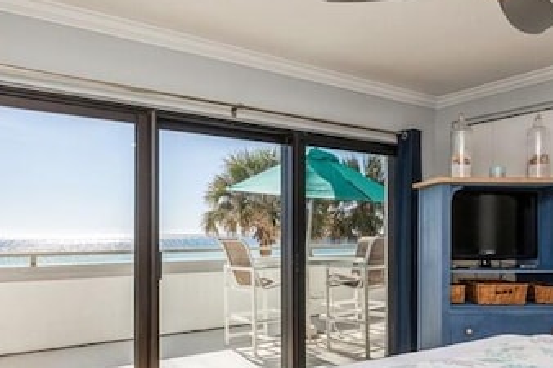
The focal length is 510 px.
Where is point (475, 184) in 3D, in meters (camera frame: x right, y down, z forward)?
(1.30, 0.01, 3.51)

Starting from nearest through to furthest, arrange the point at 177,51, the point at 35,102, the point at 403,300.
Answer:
the point at 35,102
the point at 177,51
the point at 403,300

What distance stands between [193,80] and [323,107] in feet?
3.63

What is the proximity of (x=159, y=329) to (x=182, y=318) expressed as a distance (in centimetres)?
23

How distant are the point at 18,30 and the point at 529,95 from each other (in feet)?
11.8

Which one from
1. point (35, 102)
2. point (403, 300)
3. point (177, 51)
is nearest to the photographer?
point (35, 102)

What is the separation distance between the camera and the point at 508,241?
3.75m

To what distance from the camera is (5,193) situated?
2.65 meters

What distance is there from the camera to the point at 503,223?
3.75 metres

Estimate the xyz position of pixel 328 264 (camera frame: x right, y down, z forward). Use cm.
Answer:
(39, 63, 402)

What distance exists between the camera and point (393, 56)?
11.9 ft

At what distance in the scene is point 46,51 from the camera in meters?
2.68

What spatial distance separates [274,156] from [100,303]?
1.58 meters

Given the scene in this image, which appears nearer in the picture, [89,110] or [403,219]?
[89,110]

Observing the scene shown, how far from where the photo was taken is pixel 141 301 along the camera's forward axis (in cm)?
296

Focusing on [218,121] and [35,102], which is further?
[218,121]

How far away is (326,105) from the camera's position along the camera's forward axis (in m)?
3.94

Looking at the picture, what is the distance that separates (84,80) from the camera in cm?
277

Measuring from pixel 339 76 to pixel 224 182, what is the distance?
4.06ft

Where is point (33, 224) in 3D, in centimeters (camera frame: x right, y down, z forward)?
(-136, 23, 276)

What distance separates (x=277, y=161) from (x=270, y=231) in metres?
0.52

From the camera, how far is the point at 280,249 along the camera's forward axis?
148 inches

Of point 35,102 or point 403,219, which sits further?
point 403,219
